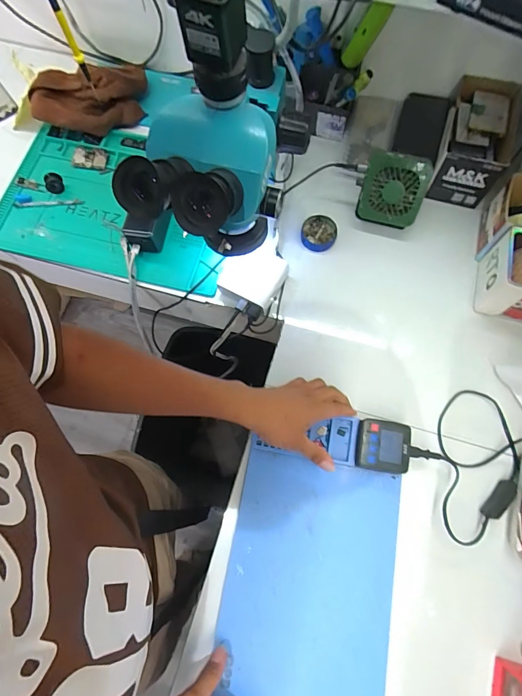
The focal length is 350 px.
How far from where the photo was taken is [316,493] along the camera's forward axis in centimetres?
48.8

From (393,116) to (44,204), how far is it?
2.172 ft

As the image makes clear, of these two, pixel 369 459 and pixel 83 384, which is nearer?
pixel 83 384

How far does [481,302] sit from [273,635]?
566 mm

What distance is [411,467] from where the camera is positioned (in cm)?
47.8

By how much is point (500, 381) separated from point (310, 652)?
1.531 feet

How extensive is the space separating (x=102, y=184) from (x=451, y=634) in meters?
0.910

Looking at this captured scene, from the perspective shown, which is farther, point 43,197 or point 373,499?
point 43,197

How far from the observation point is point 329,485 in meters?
0.489

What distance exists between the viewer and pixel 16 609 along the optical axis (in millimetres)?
172

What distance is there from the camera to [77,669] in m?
0.221

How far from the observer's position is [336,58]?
2.184 ft

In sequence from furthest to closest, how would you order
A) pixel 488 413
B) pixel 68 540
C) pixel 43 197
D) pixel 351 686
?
pixel 43 197 → pixel 488 413 → pixel 351 686 → pixel 68 540

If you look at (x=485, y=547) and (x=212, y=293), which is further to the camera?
(x=212, y=293)

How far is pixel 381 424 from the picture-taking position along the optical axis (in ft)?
1.590

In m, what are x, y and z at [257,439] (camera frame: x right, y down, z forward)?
(-0.005, 0.137, 0.510)

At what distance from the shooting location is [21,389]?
8.93 inches

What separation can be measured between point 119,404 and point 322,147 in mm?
628

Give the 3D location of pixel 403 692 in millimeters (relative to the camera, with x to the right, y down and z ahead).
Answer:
(183, 445, 420)

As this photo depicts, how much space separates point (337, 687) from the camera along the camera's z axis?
408 mm

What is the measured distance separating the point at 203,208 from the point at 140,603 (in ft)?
1.169

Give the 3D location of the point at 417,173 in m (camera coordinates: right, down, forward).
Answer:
(0.237, -0.261, 0.549)

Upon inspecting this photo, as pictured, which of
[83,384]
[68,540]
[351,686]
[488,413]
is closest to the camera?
[68,540]
